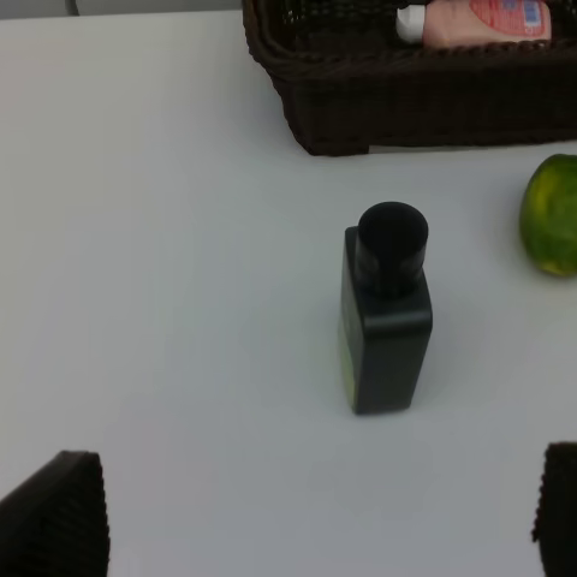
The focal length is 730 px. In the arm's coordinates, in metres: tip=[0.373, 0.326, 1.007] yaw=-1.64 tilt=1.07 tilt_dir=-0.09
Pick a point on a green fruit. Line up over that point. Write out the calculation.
Green fruit: pixel (575, 201)
Going straight down, the gripper lands: below the picture
Error right in the picture ≈ 0.168 m
Error up in the picture ≈ 0.260 m
Picture right, in the arm's axes = (cos(yaw), sin(yaw)) = (cos(-1.64), sin(-1.64)) = (-0.069, -0.998)
Picture up, in the arm's axes = (-sin(yaw), cos(yaw)) = (0.998, -0.069)
Move = error right × picture right + error up × picture up = 0.168 × (-0.069, -0.998) + 0.260 × (0.998, -0.069) = (0.248, -0.186) m
Target = tip + move = (0.373, 0.326) + (0.248, -0.186) = (0.621, 0.140) m
Distance to move = √(0.248² + (-0.186)²) = 0.310 m
Already lined up (within 0.02 m)? 0.310 ≥ 0.02, so no
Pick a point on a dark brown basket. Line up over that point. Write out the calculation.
Dark brown basket: pixel (358, 89)
Going straight down, the gripper lands: below the picture
Error right in the picture ≈ 0.041 m
Error up in the picture ≈ 0.336 m
Picture right, in the arm's axes = (cos(yaw), sin(yaw)) = (cos(-1.64), sin(-1.64)) = (-0.069, -0.998)
Picture up, in the arm's axes = (-sin(yaw), cos(yaw)) = (0.998, -0.069)
Move = error right × picture right + error up × picture up = 0.041 × (-0.069, -0.998) + 0.336 × (0.998, -0.069) = (0.332, -0.064) m
Target = tip + move = (0.373, 0.326) + (0.332, -0.064) = (0.705, 0.262) m
Distance to move = √(0.332² + (-0.064)²) = 0.338 m
Already lined up (within 0.02 m)? 0.338 ≥ 0.02, so no
